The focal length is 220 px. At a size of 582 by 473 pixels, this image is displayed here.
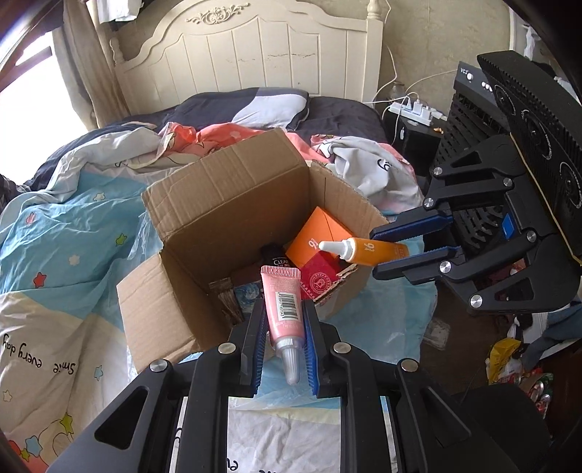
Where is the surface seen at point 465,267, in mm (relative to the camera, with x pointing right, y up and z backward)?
(99, -10, -91)

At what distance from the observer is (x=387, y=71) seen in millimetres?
701

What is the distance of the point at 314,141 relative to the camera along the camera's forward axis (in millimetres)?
550

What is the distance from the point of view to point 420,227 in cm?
12.6

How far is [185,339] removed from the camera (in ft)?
0.60

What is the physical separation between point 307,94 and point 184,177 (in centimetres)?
82.9

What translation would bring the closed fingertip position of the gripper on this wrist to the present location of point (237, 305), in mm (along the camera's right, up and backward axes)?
(-68, -52, -202)

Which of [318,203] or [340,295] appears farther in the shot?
[318,203]

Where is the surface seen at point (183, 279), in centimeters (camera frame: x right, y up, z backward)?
(-13.3, -4.1, -28.0)

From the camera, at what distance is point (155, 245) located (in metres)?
0.40

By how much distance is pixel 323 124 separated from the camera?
2.294ft

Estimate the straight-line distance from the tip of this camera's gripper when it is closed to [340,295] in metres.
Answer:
0.15

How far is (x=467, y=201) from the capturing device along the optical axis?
106 mm

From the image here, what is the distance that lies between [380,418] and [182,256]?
11.93 inches

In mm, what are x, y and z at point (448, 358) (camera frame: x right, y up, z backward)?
(598, -392, -568)

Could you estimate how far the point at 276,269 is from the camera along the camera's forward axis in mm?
132

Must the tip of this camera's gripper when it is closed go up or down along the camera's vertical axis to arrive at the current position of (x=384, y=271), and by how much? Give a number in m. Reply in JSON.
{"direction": "up", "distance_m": 0.021}

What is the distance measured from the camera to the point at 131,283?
22.9cm

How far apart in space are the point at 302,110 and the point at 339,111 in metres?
0.17

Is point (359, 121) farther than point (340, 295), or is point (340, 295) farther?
point (359, 121)

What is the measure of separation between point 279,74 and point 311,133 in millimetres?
495

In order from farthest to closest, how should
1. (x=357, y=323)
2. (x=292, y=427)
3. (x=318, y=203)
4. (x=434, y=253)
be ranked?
(x=318, y=203)
(x=357, y=323)
(x=292, y=427)
(x=434, y=253)

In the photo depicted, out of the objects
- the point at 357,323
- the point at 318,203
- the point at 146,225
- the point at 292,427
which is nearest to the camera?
the point at 292,427

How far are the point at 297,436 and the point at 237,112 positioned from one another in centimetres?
95.0

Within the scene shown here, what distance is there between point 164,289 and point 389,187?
1.446 feet

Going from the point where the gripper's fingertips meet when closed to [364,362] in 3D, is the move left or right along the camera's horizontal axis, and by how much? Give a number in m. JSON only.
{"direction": "right", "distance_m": 0.029}

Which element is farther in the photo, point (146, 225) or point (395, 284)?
point (146, 225)
